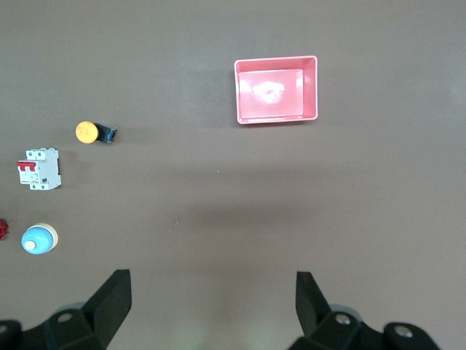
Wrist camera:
Q: what is distance of the yellow button located at (86, 130) to the camera
A: 0.495 m
Q: width of the yellow button located at (86, 130)?
A: 0.038 m
